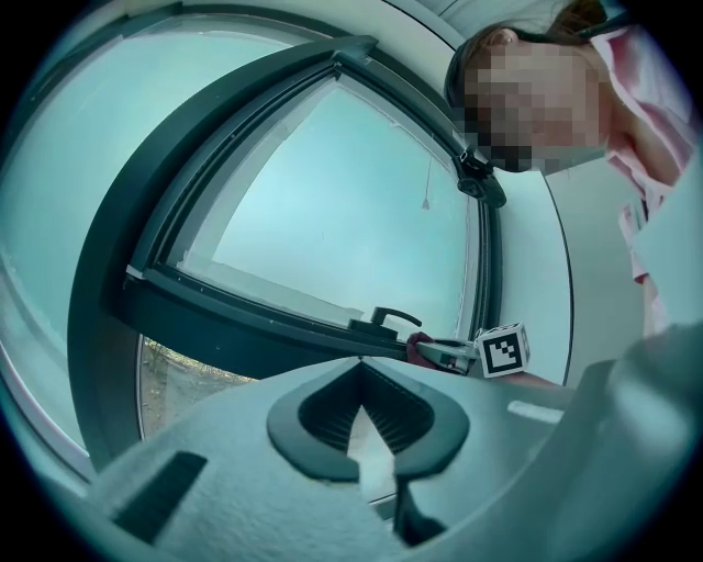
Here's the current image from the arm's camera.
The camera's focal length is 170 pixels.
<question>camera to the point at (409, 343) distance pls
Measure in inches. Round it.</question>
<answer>12 inches</answer>
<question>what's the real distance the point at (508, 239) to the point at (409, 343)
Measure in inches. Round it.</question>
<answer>24 inches</answer>
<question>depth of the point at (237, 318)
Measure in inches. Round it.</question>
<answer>7 inches</answer>
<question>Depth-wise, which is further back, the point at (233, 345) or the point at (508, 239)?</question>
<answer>the point at (508, 239)</answer>
